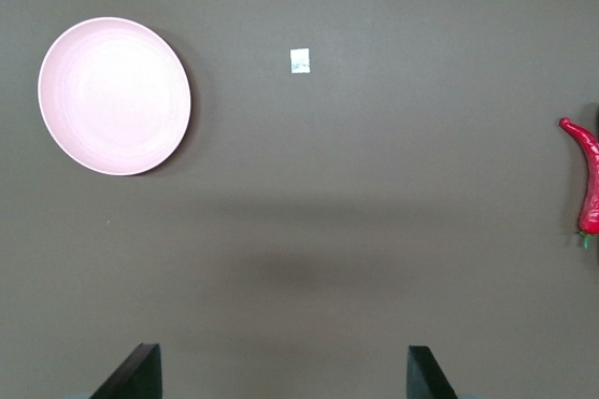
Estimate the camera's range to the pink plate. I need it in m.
0.553 m
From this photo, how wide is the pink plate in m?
0.200 m
